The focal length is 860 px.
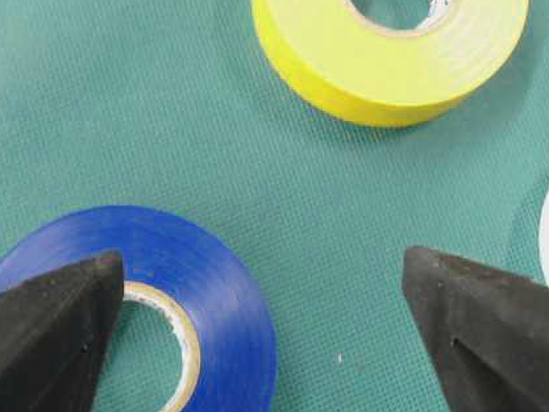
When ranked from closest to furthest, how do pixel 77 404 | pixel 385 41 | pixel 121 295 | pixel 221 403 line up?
1. pixel 77 404
2. pixel 121 295
3. pixel 221 403
4. pixel 385 41

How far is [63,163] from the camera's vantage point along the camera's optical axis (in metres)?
0.225

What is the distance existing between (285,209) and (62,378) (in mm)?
114

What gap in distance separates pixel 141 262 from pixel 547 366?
12.1 cm

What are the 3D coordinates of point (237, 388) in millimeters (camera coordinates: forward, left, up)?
(202, 9, -44)

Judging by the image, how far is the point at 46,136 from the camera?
22.5 cm

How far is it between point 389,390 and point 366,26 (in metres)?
0.096

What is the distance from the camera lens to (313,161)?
0.238 meters

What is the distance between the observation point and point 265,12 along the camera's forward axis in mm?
229

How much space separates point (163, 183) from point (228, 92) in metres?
0.032

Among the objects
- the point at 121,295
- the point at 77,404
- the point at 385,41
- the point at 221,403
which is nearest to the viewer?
the point at 77,404

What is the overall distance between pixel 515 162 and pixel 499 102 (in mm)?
18

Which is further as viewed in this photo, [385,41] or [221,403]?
[385,41]

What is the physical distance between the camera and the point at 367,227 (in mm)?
236

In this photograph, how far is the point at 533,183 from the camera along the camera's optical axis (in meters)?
0.248

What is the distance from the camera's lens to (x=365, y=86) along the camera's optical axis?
22.7 cm

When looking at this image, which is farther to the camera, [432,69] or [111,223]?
[432,69]

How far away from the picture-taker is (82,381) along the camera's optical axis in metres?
0.129

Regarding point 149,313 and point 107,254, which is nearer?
point 107,254

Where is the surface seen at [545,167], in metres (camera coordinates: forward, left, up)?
(0.250, -0.077, 0.011)

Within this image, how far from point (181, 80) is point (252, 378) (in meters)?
0.085

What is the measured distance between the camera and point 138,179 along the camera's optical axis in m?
0.227

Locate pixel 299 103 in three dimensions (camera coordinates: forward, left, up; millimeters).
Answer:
(241, -7, 29)
